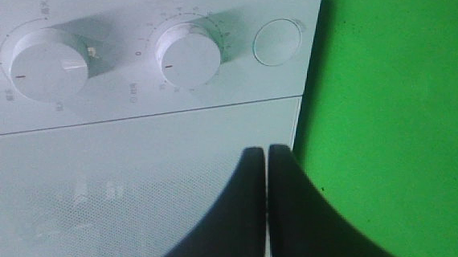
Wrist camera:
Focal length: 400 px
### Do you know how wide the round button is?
1.4 inches.

